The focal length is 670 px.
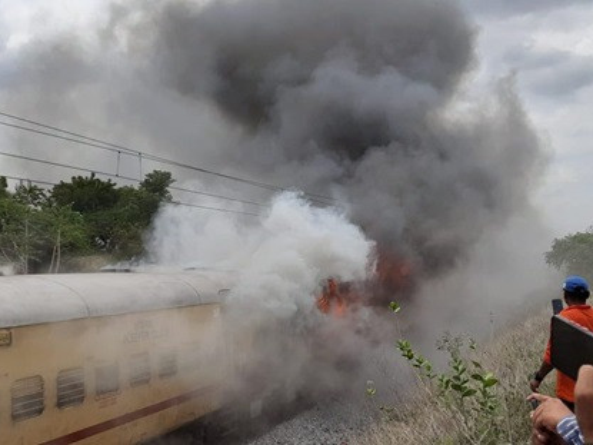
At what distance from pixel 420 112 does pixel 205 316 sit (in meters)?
12.9

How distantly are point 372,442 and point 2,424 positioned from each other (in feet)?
11.8

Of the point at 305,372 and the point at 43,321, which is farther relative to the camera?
the point at 305,372

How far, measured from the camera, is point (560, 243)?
3202cm

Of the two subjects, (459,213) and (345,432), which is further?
(459,213)

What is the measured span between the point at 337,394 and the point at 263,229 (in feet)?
11.7

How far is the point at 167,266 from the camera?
37.9ft

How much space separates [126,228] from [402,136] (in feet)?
68.8

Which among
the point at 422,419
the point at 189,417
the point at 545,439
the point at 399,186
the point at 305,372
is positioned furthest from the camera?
the point at 399,186

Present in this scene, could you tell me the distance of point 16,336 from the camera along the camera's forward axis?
6.65 m

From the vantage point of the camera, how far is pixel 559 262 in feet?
104

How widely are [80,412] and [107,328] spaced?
101cm

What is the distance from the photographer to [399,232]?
18.8 m

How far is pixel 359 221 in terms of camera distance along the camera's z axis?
18710mm

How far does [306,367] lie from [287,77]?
12001 mm

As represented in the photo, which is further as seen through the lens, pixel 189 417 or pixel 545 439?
pixel 189 417

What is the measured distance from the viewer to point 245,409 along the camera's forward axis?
10416 mm

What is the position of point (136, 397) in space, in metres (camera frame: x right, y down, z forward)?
(-1.89, 2.07, 8.11)

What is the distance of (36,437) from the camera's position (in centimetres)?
671

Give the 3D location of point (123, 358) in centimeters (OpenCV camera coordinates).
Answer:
(-201, 158, 796)

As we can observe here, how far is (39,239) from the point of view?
28772 mm

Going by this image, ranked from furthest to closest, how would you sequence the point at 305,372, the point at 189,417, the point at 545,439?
1. the point at 305,372
2. the point at 189,417
3. the point at 545,439

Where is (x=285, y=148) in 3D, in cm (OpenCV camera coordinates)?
(-35, -231, 2098)
